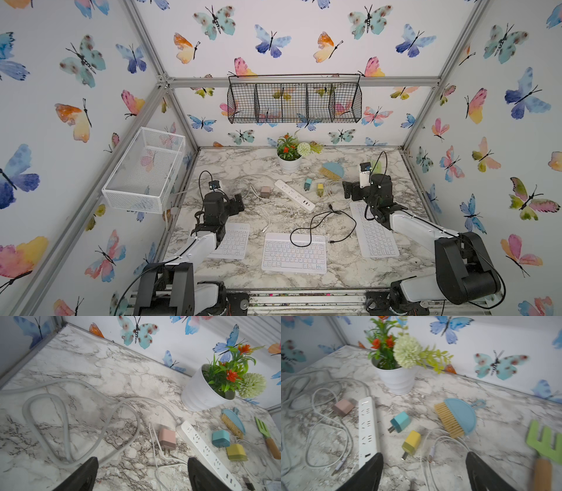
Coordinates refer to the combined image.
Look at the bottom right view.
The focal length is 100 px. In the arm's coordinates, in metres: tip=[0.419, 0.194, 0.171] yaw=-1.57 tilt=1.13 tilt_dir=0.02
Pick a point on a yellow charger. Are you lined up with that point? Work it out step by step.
Yellow charger: at (412, 443)
Where the gripper would land if it went straight down: (425, 474)
Error right in the picture: about -0.027 m
Error up in the picture: about 0.051 m
Picture right, in the arm's axes = (cos(yaw), sin(yaw)) = (cos(-1.57), sin(-1.57)) = (0.001, -1.000)
Picture up, in the arm's axes = (-sin(yaw), cos(yaw)) = (1.000, 0.001)
Move = error right * picture right + error up * picture up = -0.027 * (0.001, -1.000) + 0.051 * (1.000, 0.001) = (0.051, 0.027) m
New position = tip + move = (0.419, 0.194) + (0.051, 0.027) = (0.470, 0.221) m
Length of the move = sqrt(0.051^2 + 0.027^2) = 0.058 m
Lined up (within 0.02 m)? 0.058 >= 0.02, so no
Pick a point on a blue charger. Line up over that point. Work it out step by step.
Blue charger: at (401, 422)
Where the gripper would land if it went straight down: (425, 474)
Error right in the picture: about -0.060 m
Error up in the picture: about 0.101 m
Picture right, in the arm's axes = (cos(yaw), sin(yaw)) = (cos(-1.57), sin(-1.57)) = (0.001, -1.000)
Picture up, in the arm's axes = (-sin(yaw), cos(yaw)) = (1.000, 0.001)
Move = error right * picture right + error up * picture up = -0.060 * (0.001, -1.000) + 0.101 * (1.000, 0.001) = (0.101, 0.060) m
New position = tip + move = (0.419, 0.194) + (0.101, 0.060) = (0.520, 0.254) m
Length of the move = sqrt(0.101^2 + 0.060^2) = 0.117 m
Lined up before the move (within 0.02 m)? 0.117 >= 0.02, so no
